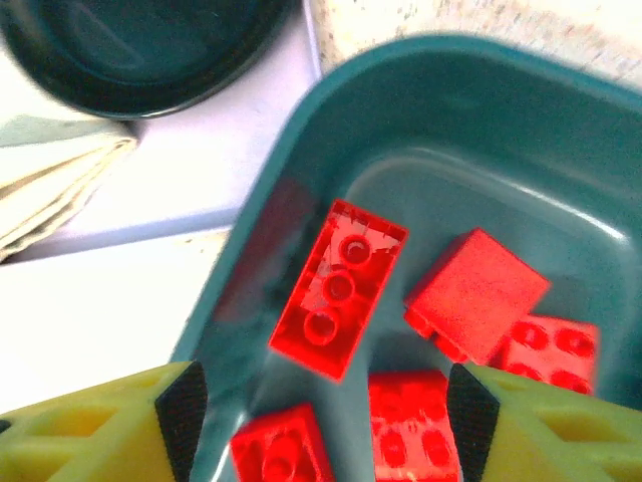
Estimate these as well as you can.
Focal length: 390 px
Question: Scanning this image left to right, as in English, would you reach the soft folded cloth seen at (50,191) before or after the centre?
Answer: before

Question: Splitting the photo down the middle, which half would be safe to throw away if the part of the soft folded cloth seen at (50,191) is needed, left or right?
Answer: right

